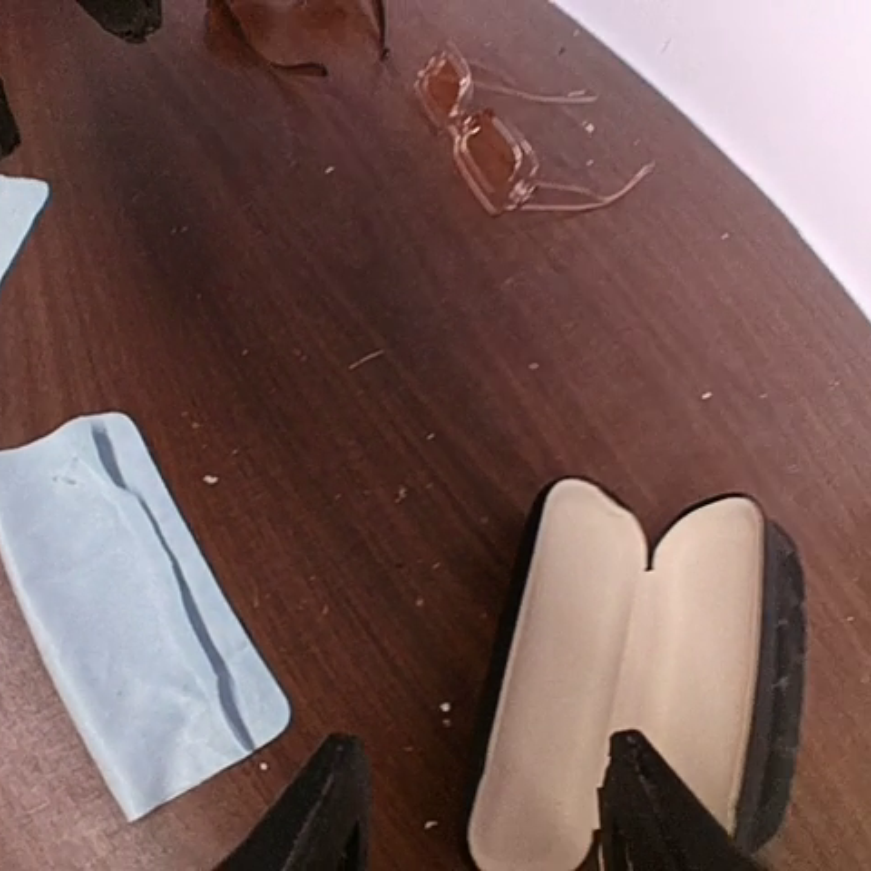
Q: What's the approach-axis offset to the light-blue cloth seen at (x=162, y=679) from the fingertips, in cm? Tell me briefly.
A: Looks like 6.6 centimetres.
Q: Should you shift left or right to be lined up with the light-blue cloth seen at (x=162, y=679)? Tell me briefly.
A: From what I can see, left.
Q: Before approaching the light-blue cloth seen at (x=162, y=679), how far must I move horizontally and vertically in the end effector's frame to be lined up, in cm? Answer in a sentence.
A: The gripper should go 10.7 centimetres to the left and 6.1 centimetres down.
